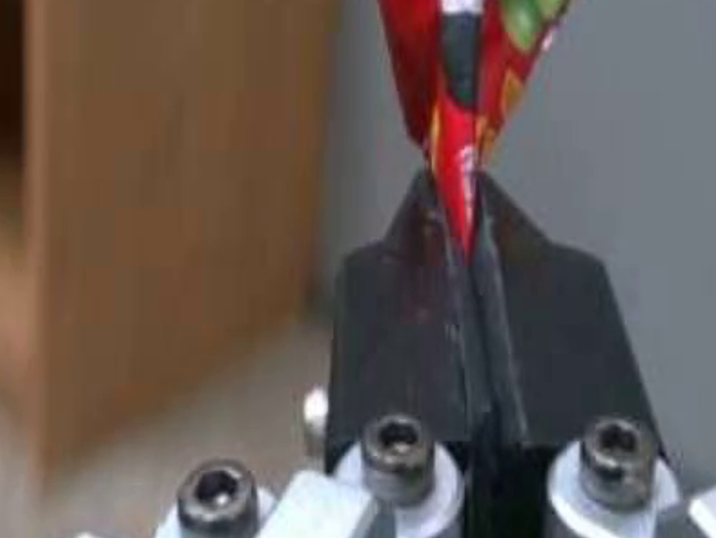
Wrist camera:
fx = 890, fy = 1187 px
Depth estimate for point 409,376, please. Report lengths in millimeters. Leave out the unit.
105
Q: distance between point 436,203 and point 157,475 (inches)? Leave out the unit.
22.2
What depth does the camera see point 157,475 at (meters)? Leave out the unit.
0.660
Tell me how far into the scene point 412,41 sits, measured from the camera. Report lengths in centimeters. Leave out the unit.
13.7
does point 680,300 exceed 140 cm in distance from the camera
No
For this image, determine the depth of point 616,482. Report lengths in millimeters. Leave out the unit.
92
